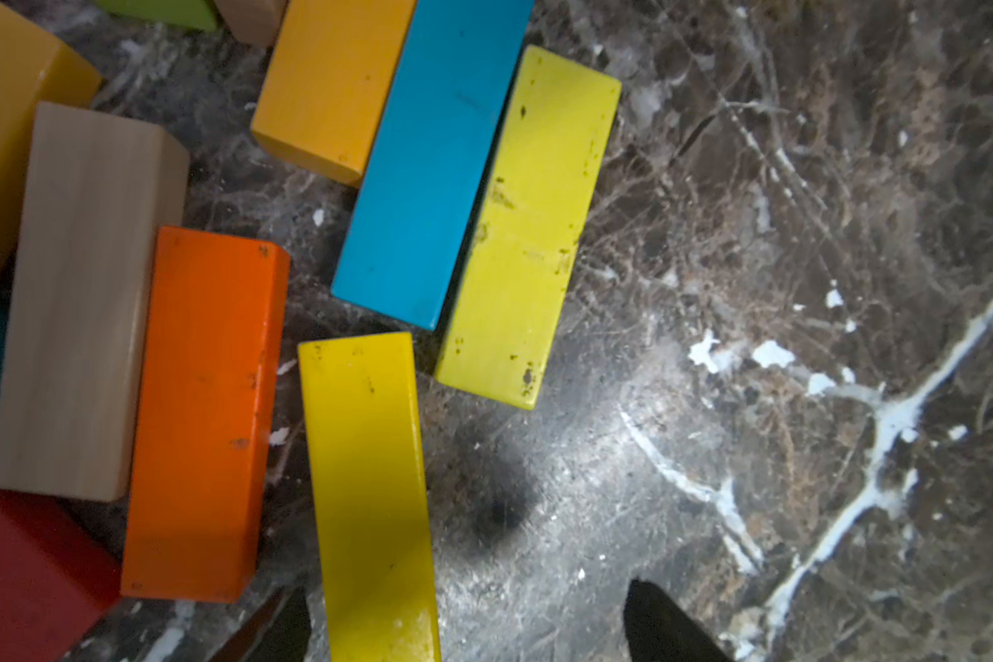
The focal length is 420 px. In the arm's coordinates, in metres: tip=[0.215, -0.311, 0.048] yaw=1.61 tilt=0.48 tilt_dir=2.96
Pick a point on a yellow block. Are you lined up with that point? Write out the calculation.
Yellow block: pixel (370, 506)
Going straight down, the gripper lands at: (447, 536)
Offset right in the picture: about -0.022 m
Offset up in the picture: about 0.014 m
Picture right, in the arm's axes = (cos(yaw), sin(yaw)) = (cos(1.61), sin(1.61)) = (-0.039, 0.999)
Picture up, in the arm's axes = (-sin(yaw), cos(yaw)) = (-0.999, -0.039)
Move = offset right * picture right + offset up * picture up = -0.022 * (-0.039, 0.999) + 0.014 * (-0.999, -0.039) = (-0.013, -0.023) m
Goal = tip + move = (0.215, -0.311) + (-0.013, -0.023) = (0.202, -0.334) m
Length of the move = sqrt((-0.013)^2 + (-0.023)^2) = 0.026 m
Lined up (within 0.02 m)? 0.026 >= 0.02, so no
